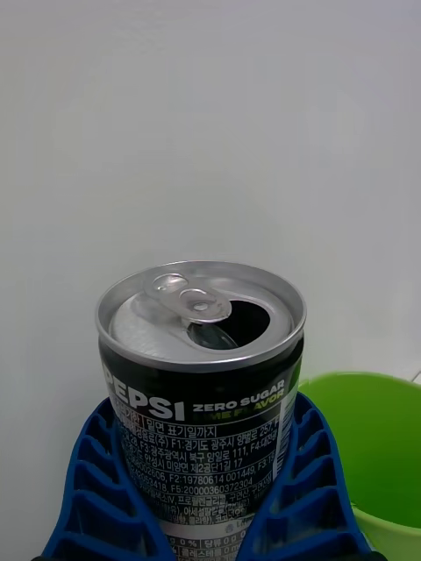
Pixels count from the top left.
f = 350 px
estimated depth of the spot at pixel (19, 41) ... 5.9 in
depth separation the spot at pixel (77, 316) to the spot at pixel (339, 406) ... 6.5 in
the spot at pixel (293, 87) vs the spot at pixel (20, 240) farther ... the spot at pixel (293, 87)
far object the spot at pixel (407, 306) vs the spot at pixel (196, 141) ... the spot at pixel (407, 306)
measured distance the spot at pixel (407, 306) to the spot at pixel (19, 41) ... 22.2 in
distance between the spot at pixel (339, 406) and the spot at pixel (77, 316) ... 11.3 in
